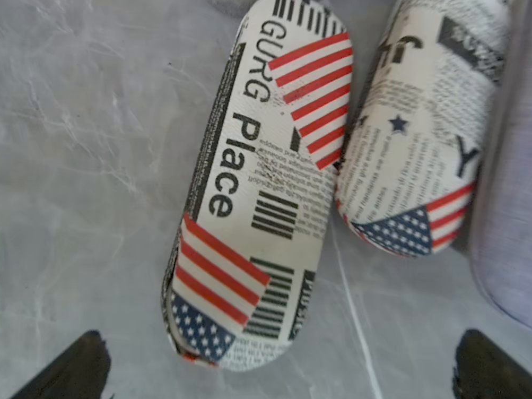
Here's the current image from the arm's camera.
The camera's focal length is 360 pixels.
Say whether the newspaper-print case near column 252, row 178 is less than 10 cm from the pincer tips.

yep

